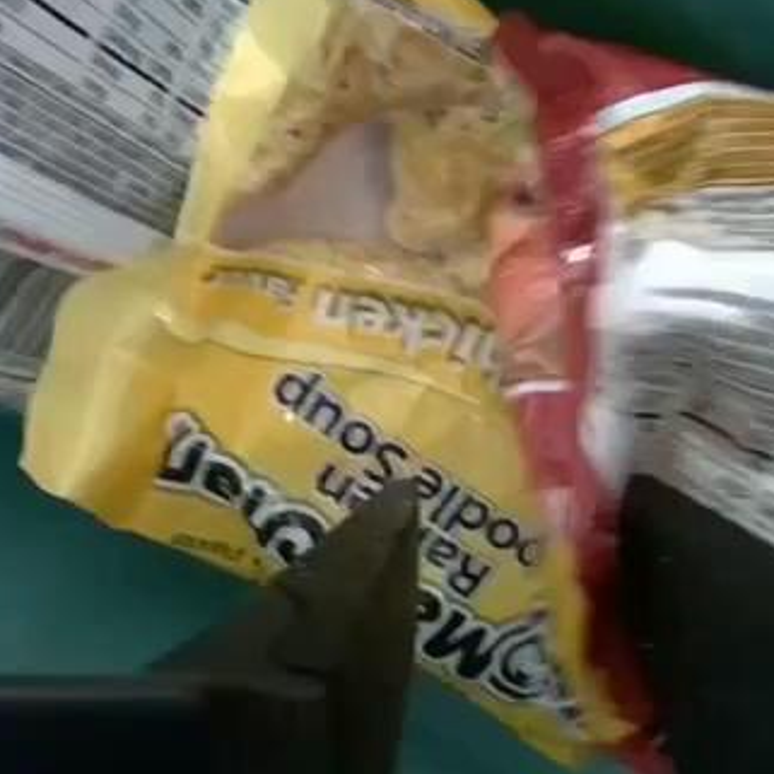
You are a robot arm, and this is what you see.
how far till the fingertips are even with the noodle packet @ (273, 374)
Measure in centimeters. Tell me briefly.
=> 3.9 cm.
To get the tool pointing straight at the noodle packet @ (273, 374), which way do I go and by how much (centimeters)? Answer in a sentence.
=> Move 4.3 cm left and 0.5 cm up.
